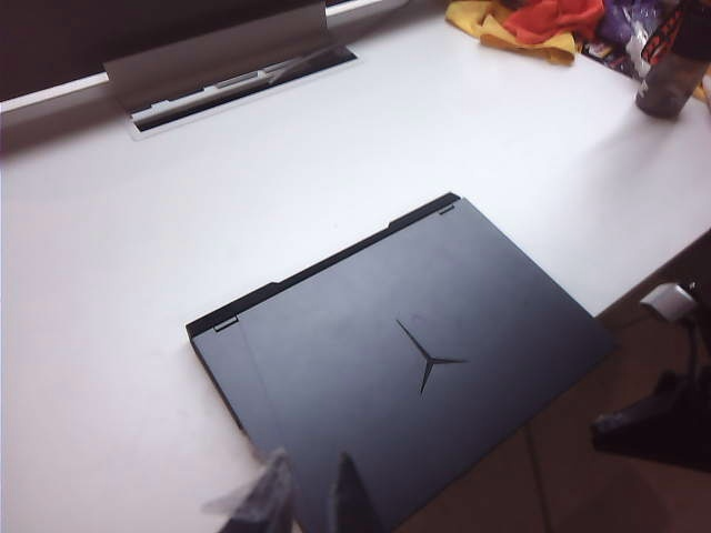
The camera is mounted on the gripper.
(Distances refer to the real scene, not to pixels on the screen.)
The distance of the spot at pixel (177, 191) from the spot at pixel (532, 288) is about 44.6 centimetres.
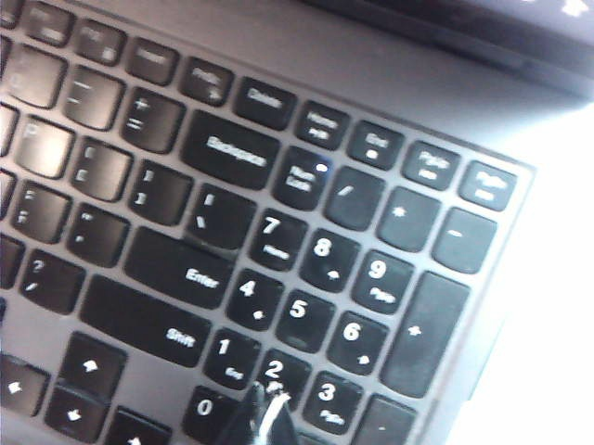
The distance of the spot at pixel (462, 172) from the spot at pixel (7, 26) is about 14.0 centimetres.
